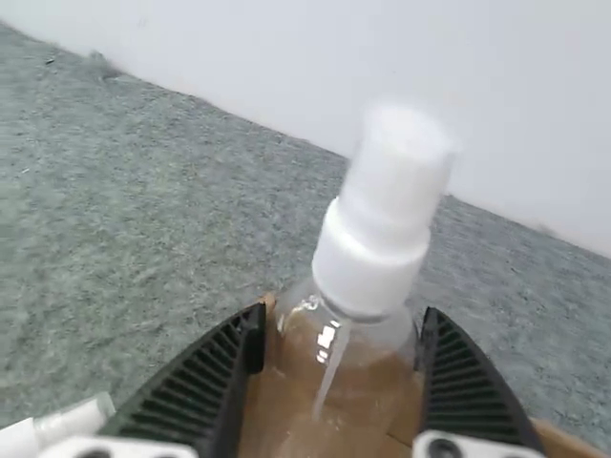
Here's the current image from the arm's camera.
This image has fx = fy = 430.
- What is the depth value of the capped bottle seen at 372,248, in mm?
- Depth: 102 mm.
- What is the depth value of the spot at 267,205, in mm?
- Depth: 281 mm.
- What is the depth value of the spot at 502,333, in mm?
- Depth: 230 mm.
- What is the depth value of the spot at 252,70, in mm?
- Depth: 339 mm.
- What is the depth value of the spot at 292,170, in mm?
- Depth: 311 mm.
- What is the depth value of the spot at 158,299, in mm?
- Depth: 221 mm.
